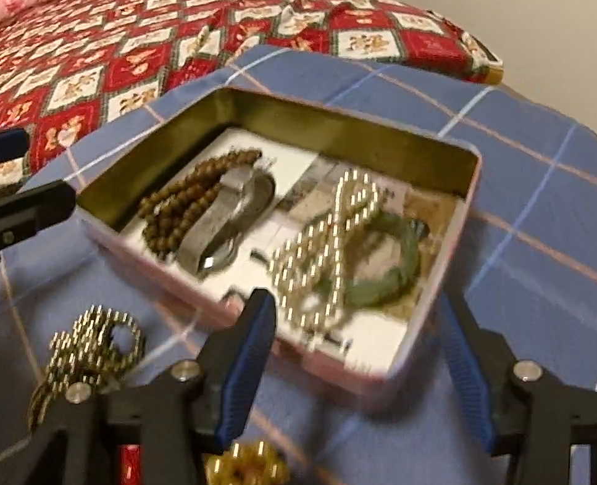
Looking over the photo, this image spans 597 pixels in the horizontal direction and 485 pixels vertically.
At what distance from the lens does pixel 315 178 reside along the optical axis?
254 millimetres

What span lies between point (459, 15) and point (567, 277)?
5.251 feet

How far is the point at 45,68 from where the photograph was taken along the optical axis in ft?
1.56

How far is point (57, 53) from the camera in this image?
0.55 metres

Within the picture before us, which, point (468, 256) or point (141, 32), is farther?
point (141, 32)

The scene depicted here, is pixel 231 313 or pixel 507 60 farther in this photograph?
pixel 507 60

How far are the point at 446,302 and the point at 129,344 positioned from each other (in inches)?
6.30

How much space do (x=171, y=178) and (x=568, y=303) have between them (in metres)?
0.27

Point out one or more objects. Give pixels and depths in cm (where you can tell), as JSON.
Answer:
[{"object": "gold-bead bracelet", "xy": [326, 252]}, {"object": "open metal tin", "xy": [350, 125], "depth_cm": 23.1}, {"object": "brown bead string", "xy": [190, 196]}, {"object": "green bracelet", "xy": [397, 274]}, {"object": "red patterned quilt", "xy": [116, 60], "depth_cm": 42.3}]

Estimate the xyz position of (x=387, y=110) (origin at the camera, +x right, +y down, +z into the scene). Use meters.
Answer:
(0.073, -0.110, 0.295)

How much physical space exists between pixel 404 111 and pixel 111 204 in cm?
23.7

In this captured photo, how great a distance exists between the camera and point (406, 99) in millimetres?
299

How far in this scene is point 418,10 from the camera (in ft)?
1.91

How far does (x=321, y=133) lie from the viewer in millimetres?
251

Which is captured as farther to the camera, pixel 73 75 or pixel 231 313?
pixel 73 75

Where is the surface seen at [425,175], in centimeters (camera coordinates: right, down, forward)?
(8.0, -4.2, 22.8)

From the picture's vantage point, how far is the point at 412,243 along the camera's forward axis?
19.7 centimetres

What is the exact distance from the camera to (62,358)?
6.52 inches
